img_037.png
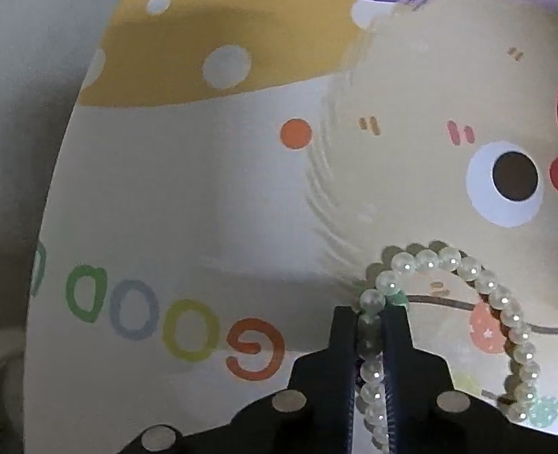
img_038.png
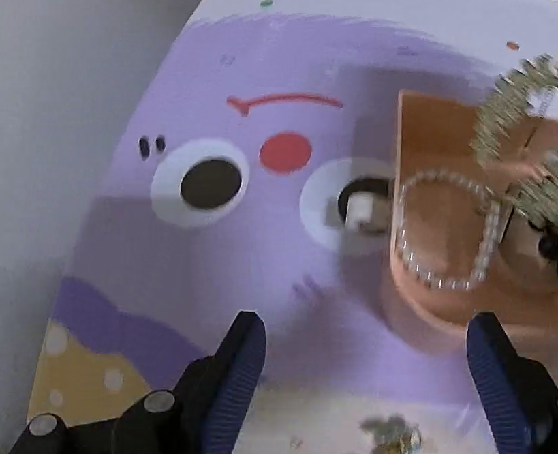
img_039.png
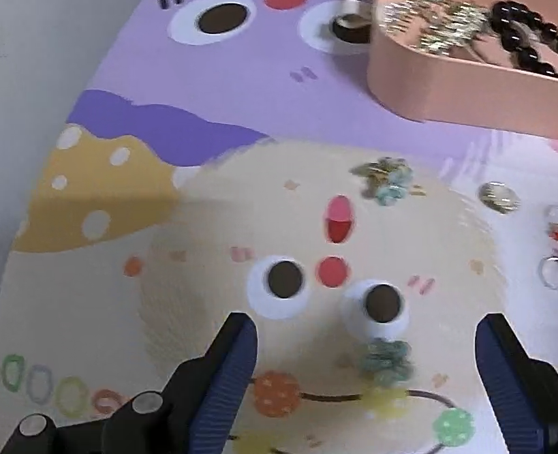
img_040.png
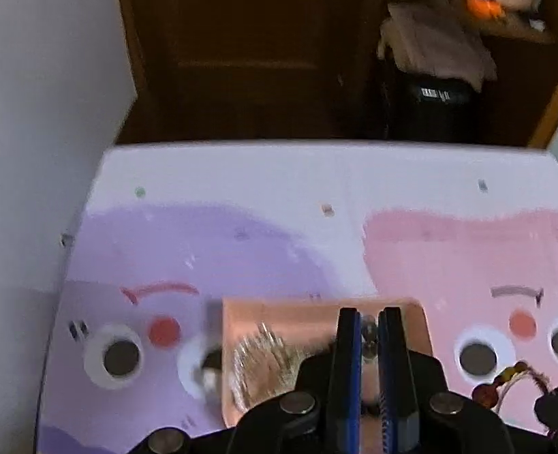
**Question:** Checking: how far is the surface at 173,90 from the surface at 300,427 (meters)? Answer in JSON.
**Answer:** {"estimate_m": 1.689}

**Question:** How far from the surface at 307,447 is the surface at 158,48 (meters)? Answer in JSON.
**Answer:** {"estimate_m": 1.612}

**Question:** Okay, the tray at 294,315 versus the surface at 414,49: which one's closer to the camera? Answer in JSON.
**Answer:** {"estimate": "tray at 294,315"}

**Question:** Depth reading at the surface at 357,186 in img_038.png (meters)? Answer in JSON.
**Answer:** {"estimate_m": 0.249}

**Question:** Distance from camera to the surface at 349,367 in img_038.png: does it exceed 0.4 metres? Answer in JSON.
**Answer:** {"estimate": false}

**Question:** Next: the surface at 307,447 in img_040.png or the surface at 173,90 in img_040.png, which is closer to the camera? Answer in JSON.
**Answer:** {"estimate": "surface at 307,447 in img_040.png"}

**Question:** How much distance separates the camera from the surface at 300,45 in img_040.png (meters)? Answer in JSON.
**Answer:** {"estimate_m": 1.420}

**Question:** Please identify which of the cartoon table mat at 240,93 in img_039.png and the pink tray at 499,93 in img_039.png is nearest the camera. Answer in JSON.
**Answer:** {"estimate": "pink tray"}

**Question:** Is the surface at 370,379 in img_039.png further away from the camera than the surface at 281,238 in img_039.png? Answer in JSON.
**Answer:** {"estimate": false}

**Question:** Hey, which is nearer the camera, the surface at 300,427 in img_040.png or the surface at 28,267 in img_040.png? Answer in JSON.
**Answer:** {"estimate": "surface at 300,427 in img_040.png"}

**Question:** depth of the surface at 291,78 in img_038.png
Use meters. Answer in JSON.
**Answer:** {"estimate_m": 0.303}

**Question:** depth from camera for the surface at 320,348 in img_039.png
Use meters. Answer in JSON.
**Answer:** {"estimate_m": 0.175}

